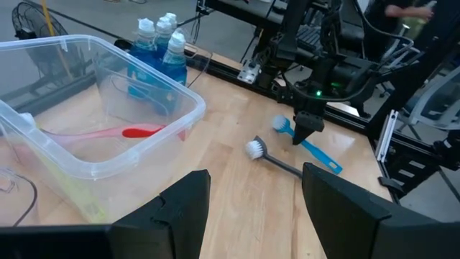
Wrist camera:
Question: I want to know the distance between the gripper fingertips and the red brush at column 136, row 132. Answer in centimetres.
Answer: From the fingertips, the distance to the red brush at column 136, row 132 comes to 27.6 cm.

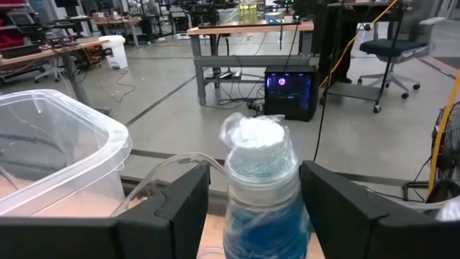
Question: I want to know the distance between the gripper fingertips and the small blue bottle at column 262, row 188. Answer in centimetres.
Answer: From the fingertips, the distance to the small blue bottle at column 262, row 188 comes to 1.4 cm.

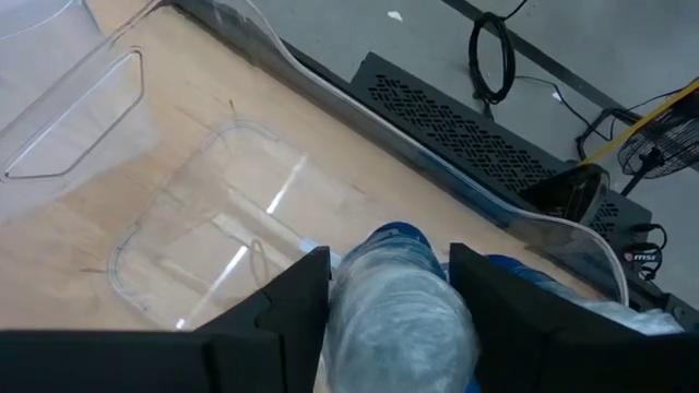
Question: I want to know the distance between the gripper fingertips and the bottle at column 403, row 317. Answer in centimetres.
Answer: From the fingertips, the distance to the bottle at column 403, row 317 comes to 3.9 cm.

